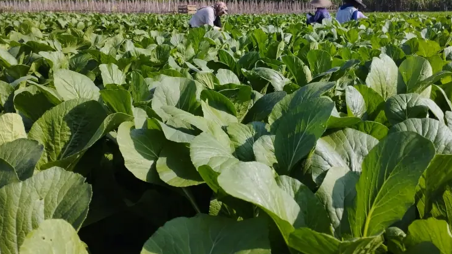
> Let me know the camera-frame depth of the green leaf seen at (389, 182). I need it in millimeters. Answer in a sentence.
The green leaf seen at (389, 182) is at a depth of 991 millimeters.
